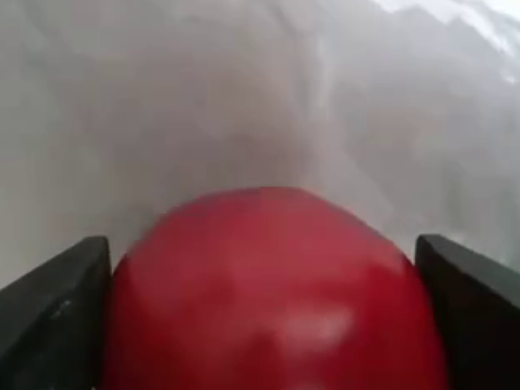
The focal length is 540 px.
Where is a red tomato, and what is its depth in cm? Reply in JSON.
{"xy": [275, 342], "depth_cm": 7.8}
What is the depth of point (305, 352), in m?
0.078
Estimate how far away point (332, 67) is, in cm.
12.6
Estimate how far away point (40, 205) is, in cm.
13.7
